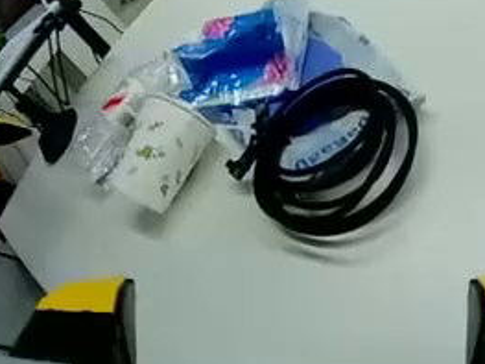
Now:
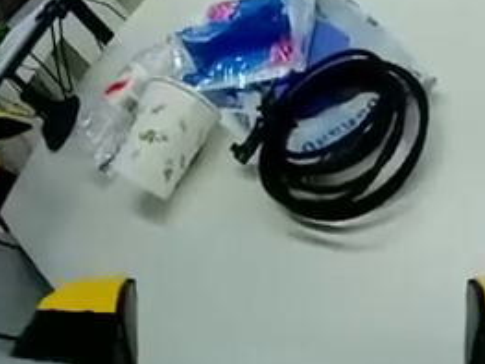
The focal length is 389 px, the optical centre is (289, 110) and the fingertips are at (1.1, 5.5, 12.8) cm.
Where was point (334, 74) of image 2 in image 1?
[326, 93]
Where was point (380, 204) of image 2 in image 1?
[371, 219]
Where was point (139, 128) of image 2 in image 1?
[136, 144]
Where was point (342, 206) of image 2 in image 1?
[334, 221]
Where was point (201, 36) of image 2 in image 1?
[197, 52]
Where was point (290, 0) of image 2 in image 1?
[284, 20]
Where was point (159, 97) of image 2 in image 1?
[156, 114]
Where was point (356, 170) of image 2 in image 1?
[348, 187]
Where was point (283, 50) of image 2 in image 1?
[277, 68]
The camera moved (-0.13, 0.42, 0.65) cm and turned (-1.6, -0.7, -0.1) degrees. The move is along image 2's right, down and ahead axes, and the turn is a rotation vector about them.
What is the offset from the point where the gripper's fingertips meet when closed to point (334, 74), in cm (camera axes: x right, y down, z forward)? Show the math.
Same point in image 1: (326, 93)
Lens distortion: small
Without the rotation = (326, 93) rotated by (1.6, 0.7, 0.1) degrees = (331, 82)
Parallax in y = 82 - 74 = 8 px, too small to triangulate
Estimated depth ≈ 25.6 cm
Right of the camera = (x - centre x) × depth / focal length = (334 - 289) × 25.6 / 389 = 3.0 cm
Down from the camera = (y - centre y) × depth / focal length = (74 - 110) × 25.6 / 389 = -2.4 cm
Offset = (right, down, depth) - fingertips = (3.0, -2.4, 25.6) - (1.1, 5.5, 12.8) = (1.9, -7.9, 12.8) cm
Would closing now pinch that exact spot? no
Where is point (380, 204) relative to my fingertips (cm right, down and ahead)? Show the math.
Same point in image 1: (371, 219)
Lens distortion: small
Without the rotation = (371, 219) rotated by (1.6, 0.7, 0.1) degrees = (375, 208)
Parallax in x = 375 - 380 = -5 px, too small to triangulate
Estimated depth ≈ 19.5 cm
Right of the camera ≈ 4.7 cm
Down from the camera ≈ 4.9 cm
Offset = (right, down, depth) - fingertips = (4.7, 4.9, 19.5) - (1.1, 5.5, 12.8) = (3.6, -0.6, 6.7) cm
Would closing now pinch that exact spot? no
